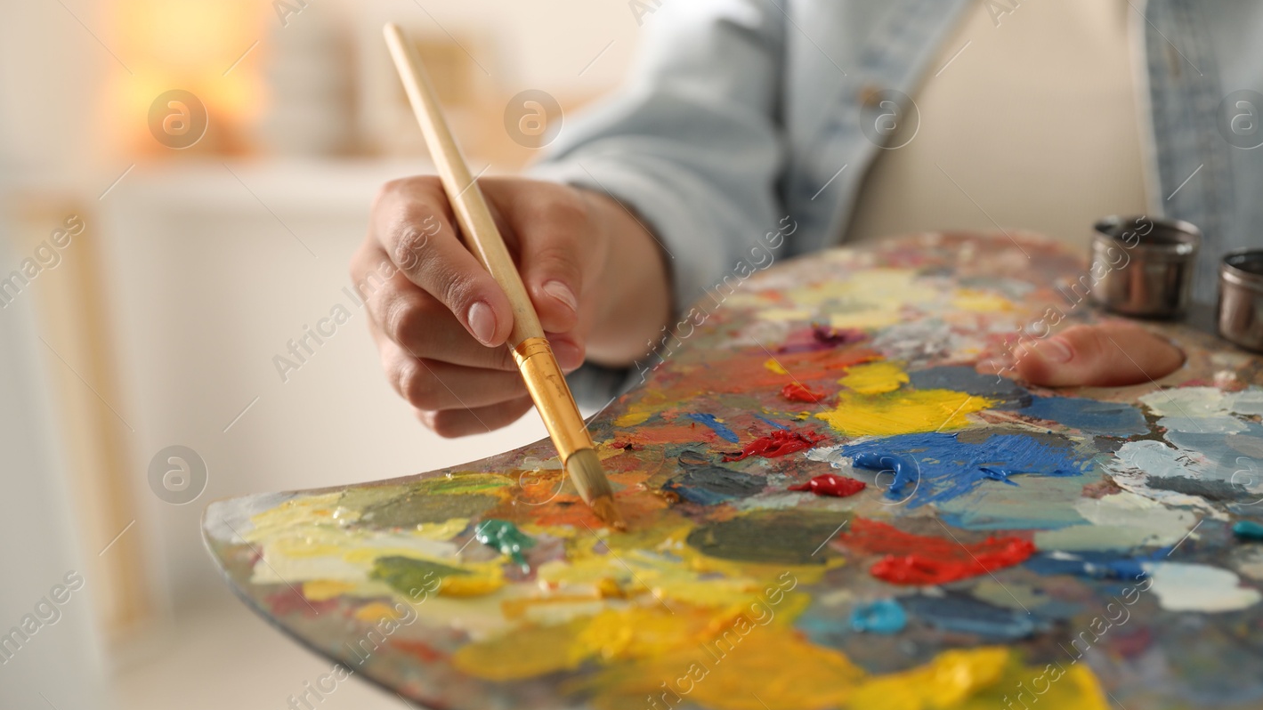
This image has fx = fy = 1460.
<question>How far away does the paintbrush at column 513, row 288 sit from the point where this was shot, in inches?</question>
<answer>Depth: 18.9 in.</answer>
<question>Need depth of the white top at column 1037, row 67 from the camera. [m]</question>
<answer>I'd estimate 0.729 m.</answer>
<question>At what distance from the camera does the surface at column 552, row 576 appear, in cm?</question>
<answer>39.5 cm, roughly.</answer>
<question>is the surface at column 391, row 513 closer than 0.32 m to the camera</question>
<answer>No.</answer>
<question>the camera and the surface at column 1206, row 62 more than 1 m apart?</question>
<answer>No.</answer>
